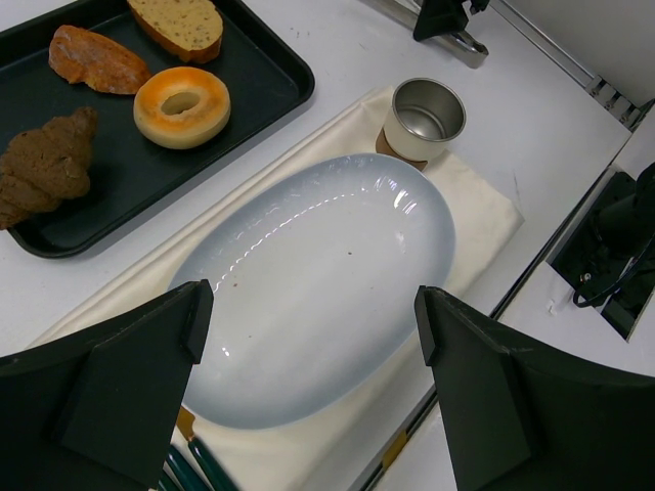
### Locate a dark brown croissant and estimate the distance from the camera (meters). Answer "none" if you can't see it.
(46, 164), 0.328 metres

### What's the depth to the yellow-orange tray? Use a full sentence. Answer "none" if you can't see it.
none

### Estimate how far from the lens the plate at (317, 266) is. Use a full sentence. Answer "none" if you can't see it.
The plate at (317, 266) sits 0.399 metres from the camera.

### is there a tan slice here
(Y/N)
Y

